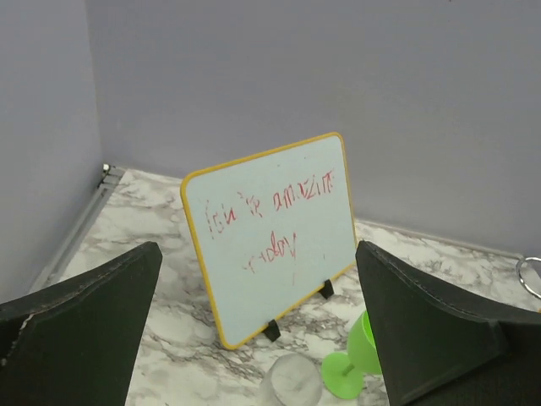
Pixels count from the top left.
Q: Work out how far pixel [312, 161] is from the camera's viewpoint. Report lengths in mm. Use a full sentence.
A: Measured from the camera, pixel [312, 161] is 589 millimetres away.
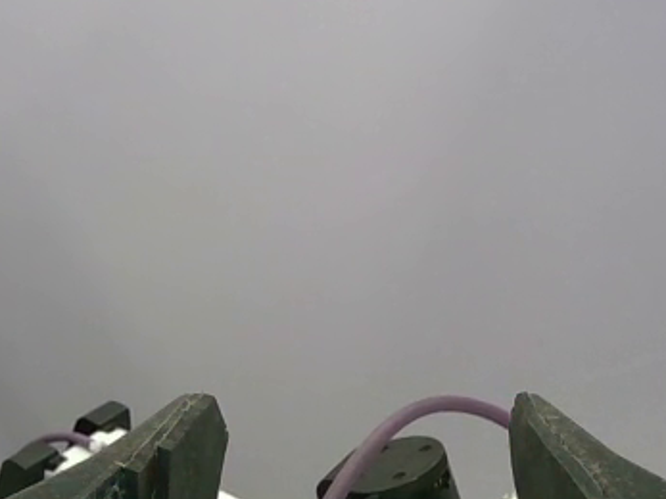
Q: Work out how far pixel [547, 476] is from the camera's viewpoint. Report lengths in mm. Use a full sentence.
A: Measured from the camera, pixel [547, 476] is 105 millimetres away.
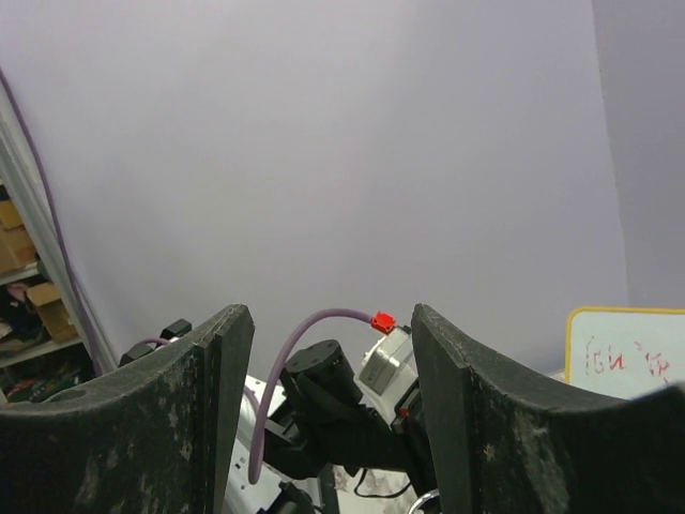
Q: Work out how far pixel [145, 246] is from the camera's viewpoint. Report lengths in mm. Use a full sentence.
A: Measured from the camera, pixel [145, 246] is 725 millimetres away.
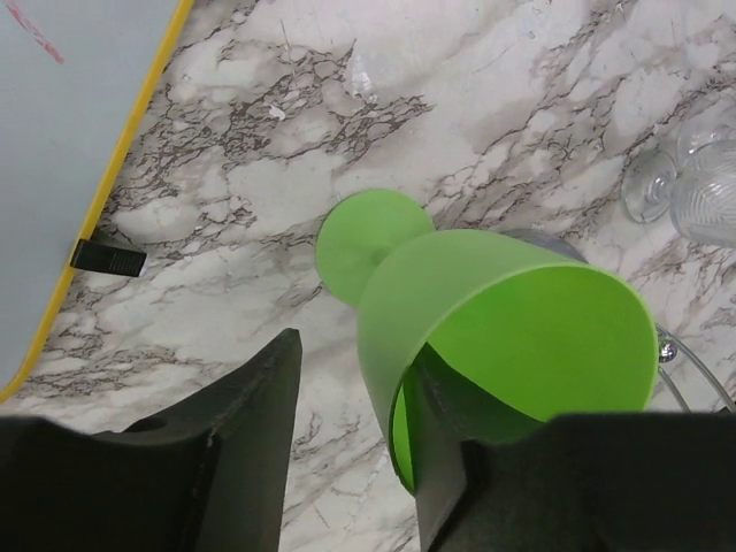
Q: Work out how far pixel [587, 170] is from the camera's viewpoint. Report lengths in mm. Use a full sentence.
A: Measured from the camera, pixel [587, 170] is 320 millimetres away.
